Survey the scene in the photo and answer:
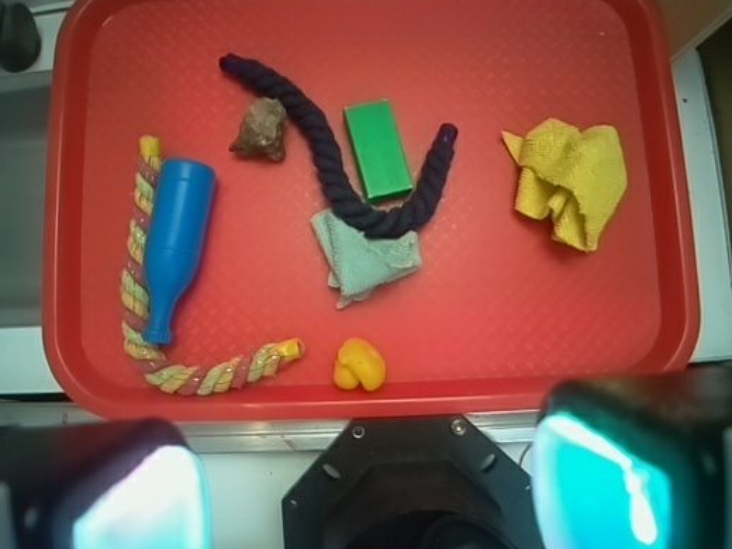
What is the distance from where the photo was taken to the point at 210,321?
285 mm

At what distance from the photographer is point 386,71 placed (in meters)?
0.304

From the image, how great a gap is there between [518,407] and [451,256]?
0.099 m

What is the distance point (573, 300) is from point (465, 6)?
21.0 centimetres

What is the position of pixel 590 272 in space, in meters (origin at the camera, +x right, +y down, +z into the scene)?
(0.144, -0.002, 0.292)

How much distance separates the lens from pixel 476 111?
302 millimetres

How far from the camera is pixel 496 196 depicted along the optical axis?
29.7 centimetres

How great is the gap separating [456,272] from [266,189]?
13.1 cm

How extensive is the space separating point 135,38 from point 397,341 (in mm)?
265

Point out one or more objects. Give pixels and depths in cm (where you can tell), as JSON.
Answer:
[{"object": "brown rock", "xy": [261, 130]}, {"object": "blue bottle", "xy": [178, 244]}, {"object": "striped rope", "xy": [199, 370]}, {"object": "green block", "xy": [377, 148], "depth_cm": 29.0}, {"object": "blue-grey cloth", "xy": [366, 259]}, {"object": "yellow cloth", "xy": [572, 180]}]

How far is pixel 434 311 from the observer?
0.288m

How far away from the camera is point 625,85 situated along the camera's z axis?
30.6 cm

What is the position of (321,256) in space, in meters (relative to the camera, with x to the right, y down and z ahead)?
(-0.028, -0.011, 0.291)

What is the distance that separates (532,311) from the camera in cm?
28.9

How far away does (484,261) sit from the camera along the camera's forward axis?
29.2cm
